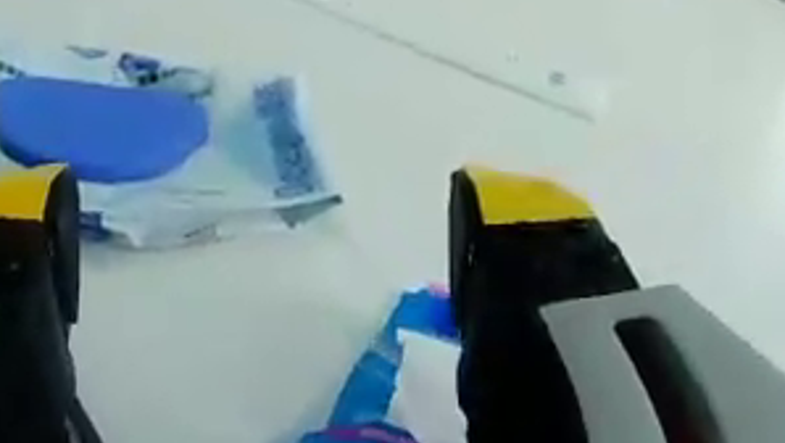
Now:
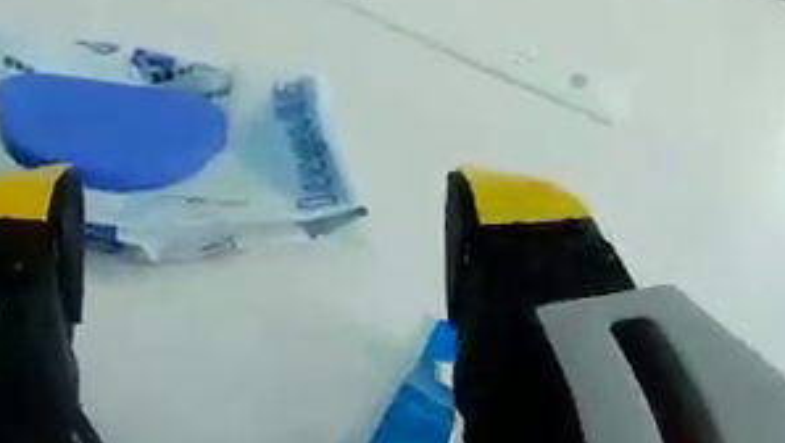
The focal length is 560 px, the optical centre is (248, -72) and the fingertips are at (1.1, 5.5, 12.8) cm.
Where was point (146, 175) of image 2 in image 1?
[131, 168]
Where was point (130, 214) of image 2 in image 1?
[115, 203]
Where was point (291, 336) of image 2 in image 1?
[268, 316]
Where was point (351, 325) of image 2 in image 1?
[324, 304]
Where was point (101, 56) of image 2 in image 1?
[88, 60]
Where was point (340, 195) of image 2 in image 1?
[315, 184]
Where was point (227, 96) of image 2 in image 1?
[209, 96]
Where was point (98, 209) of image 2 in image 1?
[88, 199]
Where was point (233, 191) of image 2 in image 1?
[214, 182]
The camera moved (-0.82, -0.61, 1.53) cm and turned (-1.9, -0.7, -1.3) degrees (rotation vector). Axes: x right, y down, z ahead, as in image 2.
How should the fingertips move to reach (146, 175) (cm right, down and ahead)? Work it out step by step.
In image 1: (131, 168)
Lens distortion: large, but it mostly cancels out here
Corrected for the turn = (131, 168) rotated by (1.9, 0.7, 1.3) degrees = (135, 143)
Parallax in y = 143 - 175 = -32 px
Pixels from centre = 143 - (-72) = 215 px
Depth = (focal length * move down - pixels from centre * move ahead) / parallax = (560 * (-0.61) - 215 * 1.53) / (-32) = (-341.6 - 328.95) / (-32) = -670.55 / (-32) = 21.0 cm
Right of the camera ~ -4.2 cm
Down from the camera ~ 10.1 cm
Offset = (right, down, depth) - fingertips = (-4.2, 10.1, 21.0) - (1.1, 5.5, 12.8) = (-5.3, 4.6, 8.2) cm
Between the fingers? no
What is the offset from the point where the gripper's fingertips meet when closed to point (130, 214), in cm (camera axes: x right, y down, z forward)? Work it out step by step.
In image 1: (115, 203)
Lens distortion: large, but it mostly cancels out here
Corrected for the turn = (115, 203) rotated by (1.9, 0.7, 1.3) degrees = (118, 177)
Parallax in y = 177 - 214 = -37 px
Pixels from centre = 177 - (-72) = 249 px
Depth = (focal length * move down - pixels from centre * move ahead) / parallax = (560 * (-0.61) - 249 * 1.53) / (-37) = (-341.6 - 380.97) / (-37) = -722.57 / (-37) = 19.5 cm
Right of the camera ~ -4.6 cm
Down from the camera ~ 11.2 cm
Offset = (right, down, depth) - fingertips = (-4.6, 11.2, 19.5) - (1.1, 5.5, 12.8) = (-5.7, 5.7, 6.7) cm
Between the fingers? no
